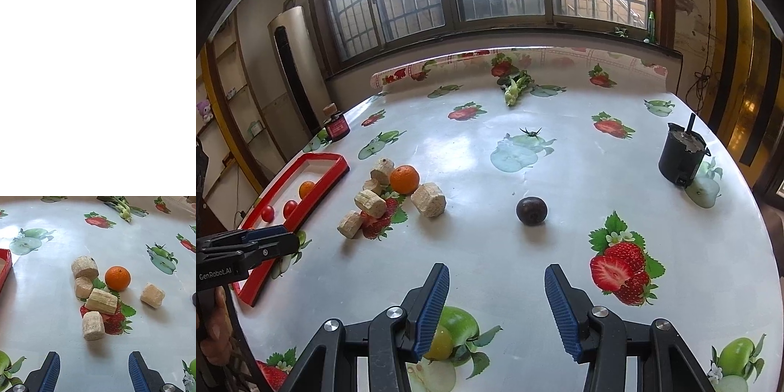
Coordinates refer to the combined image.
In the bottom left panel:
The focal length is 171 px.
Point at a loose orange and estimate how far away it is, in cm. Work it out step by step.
Location: (117, 278)
Opposite edges: (106, 271), (128, 285)
Span in the image = sqrt((128 - 106)^2 + (285 - 271)^2) = 26 px
True span: about 3.6 cm
Depth = focal length * true span / span in the image = 171 * 3.6 / 26 = 23.7 cm
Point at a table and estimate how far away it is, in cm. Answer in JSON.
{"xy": [52, 302], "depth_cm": 21.4}
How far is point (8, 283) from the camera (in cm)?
21.7
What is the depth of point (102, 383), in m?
0.167
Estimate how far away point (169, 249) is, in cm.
36.0
